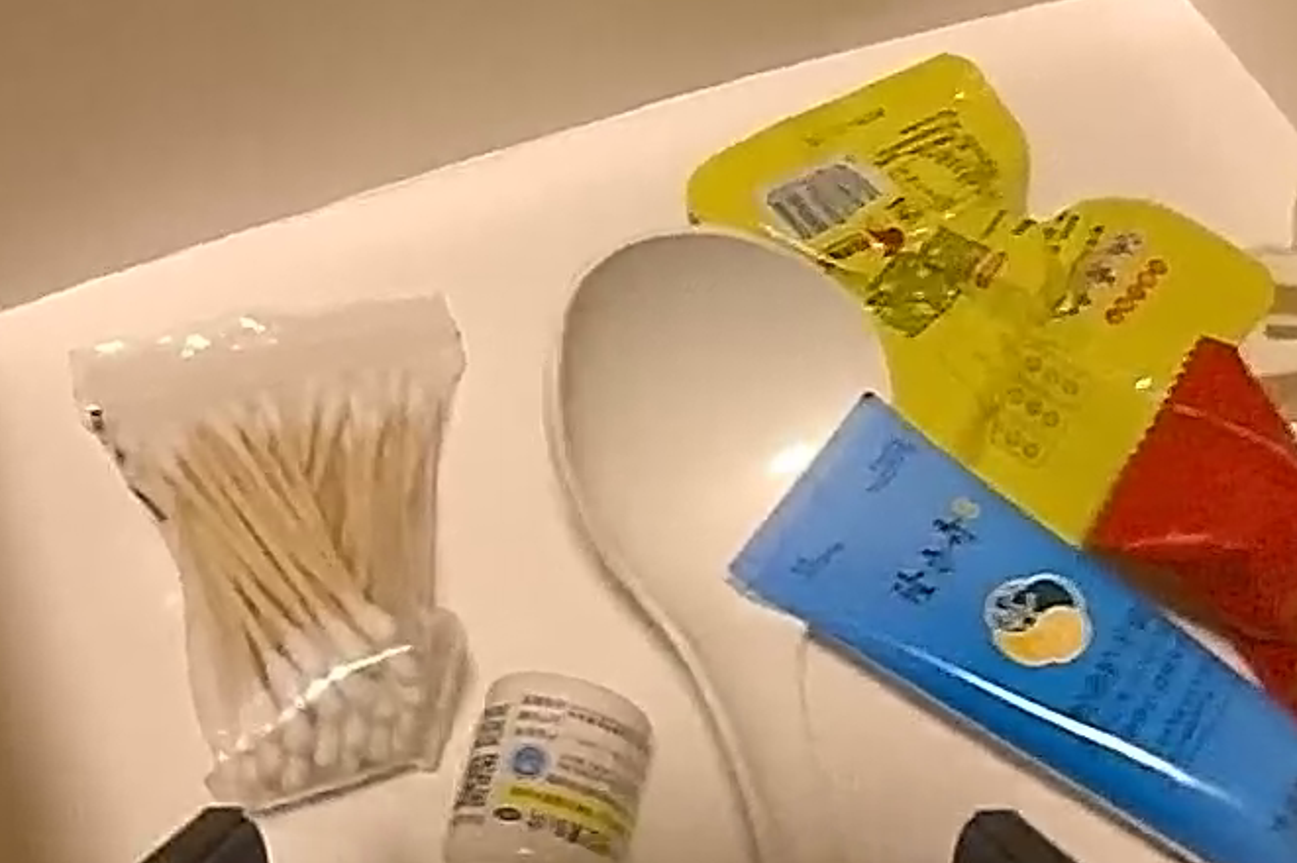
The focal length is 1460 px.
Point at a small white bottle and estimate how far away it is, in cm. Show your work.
Location: (546, 834)
Endpoints: (451, 809), (627, 857)
Size in pixels = √((627 - 451)² + (857 - 809)²) = 182 px
True size ≈ 2.9 cm
Depth = focal length · true size / size in pixels = 1460 · 2.9 / 182 = 23.3 cm
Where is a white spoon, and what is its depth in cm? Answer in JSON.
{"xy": [683, 408], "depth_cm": 25.7}
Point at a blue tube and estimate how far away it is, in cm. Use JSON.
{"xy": [1035, 654], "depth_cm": 24.4}
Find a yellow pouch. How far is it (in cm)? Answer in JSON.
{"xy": [954, 234], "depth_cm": 29.2}
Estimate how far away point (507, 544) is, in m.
0.271
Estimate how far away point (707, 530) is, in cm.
25.8
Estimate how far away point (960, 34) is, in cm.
34.1
